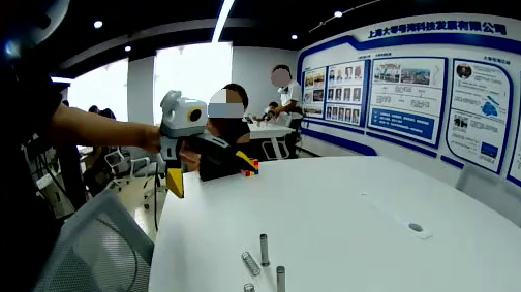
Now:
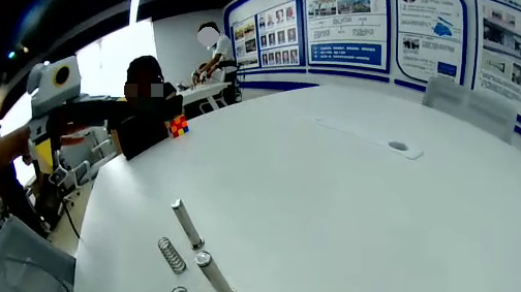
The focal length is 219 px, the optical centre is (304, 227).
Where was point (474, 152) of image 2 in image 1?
[481, 237]
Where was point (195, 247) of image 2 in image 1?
[263, 264]
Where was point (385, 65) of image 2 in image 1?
[435, 140]
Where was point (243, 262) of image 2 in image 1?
[293, 280]
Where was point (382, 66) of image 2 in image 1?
[433, 141]
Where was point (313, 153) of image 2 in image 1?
[352, 222]
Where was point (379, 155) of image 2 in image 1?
[398, 232]
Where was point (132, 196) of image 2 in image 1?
[211, 214]
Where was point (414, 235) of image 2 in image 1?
[400, 289]
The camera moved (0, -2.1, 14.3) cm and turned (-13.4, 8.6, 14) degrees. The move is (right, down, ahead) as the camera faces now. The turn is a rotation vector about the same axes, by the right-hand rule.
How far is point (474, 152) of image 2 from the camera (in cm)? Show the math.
In image 1: (481, 237)
Lens distortion: too large to triangulate
Depth by eye ~ 39.2 cm
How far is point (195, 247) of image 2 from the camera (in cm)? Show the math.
In image 1: (263, 264)
Lens distortion: too large to triangulate
Depth by eye ~ 21.4 cm
